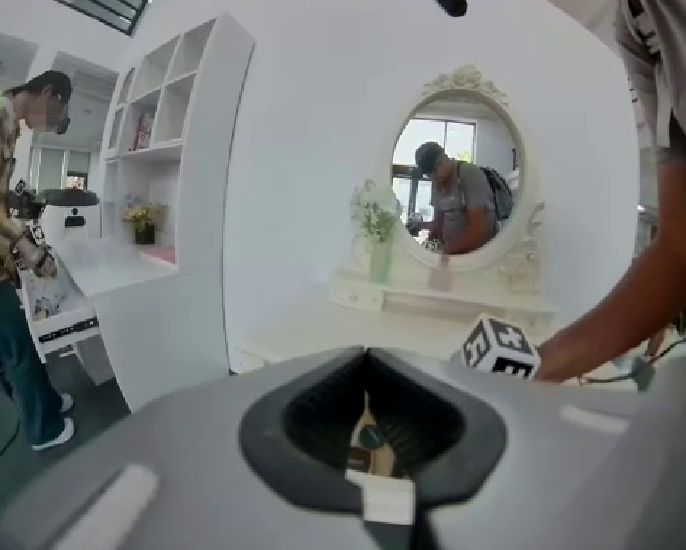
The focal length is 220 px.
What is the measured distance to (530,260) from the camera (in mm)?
602

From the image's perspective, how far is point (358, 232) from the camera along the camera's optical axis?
0.75 meters

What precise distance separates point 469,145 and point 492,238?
0.34 meters

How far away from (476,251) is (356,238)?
42.3 cm

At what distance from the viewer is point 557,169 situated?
507 millimetres

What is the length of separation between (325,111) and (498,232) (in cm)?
78.5

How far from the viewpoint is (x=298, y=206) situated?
2.707ft

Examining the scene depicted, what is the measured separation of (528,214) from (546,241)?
0.13m

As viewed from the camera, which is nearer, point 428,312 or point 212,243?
point 428,312

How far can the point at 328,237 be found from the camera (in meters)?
0.81

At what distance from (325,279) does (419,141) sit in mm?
620

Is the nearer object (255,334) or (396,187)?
(255,334)

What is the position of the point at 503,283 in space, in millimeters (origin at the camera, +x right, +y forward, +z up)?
(545, 642, -46)

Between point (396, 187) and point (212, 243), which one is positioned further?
point (212, 243)

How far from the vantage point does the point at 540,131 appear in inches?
19.19

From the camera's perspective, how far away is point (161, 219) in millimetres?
1072

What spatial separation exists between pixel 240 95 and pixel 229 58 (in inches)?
7.15

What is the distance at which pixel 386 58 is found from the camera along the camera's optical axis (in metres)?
0.57

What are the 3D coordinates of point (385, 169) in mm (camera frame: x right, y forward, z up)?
(140, 667, 354)

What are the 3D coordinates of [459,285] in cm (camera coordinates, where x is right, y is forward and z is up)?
(39.9, 70.3, -4.4)

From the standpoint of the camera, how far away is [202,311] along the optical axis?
3.125ft
